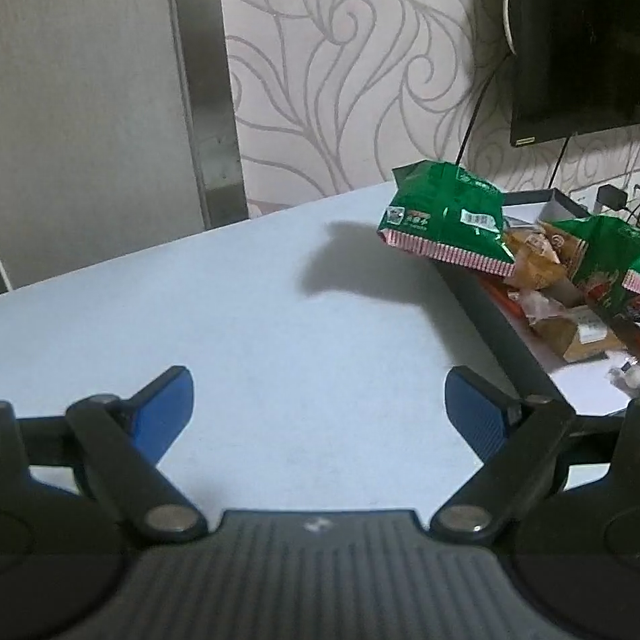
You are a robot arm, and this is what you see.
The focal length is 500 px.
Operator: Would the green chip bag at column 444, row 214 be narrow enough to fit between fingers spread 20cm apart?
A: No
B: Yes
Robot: B
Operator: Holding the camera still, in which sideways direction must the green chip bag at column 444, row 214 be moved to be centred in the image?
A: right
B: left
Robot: B
